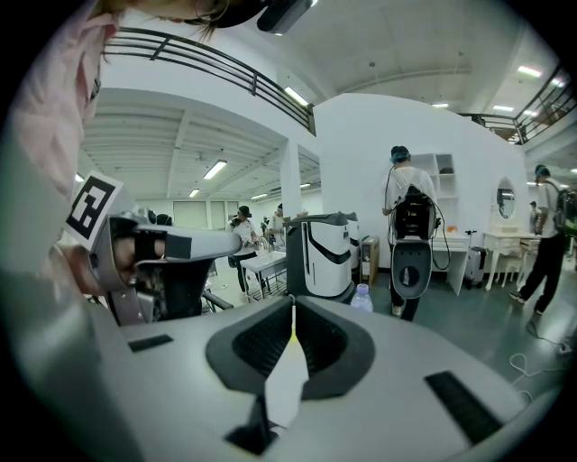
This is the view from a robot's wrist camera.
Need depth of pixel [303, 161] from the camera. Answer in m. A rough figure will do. Its depth is about 3.40 m.
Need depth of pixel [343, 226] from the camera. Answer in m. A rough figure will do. Its depth is about 1.33 m.
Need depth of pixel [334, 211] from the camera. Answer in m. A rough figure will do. Its depth is about 2.52 m.
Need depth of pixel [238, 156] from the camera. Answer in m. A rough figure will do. Its depth is about 2.72 m.
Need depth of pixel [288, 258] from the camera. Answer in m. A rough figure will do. Its depth is about 1.53 m.
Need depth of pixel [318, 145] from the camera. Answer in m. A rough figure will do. Its depth is about 2.57 m.
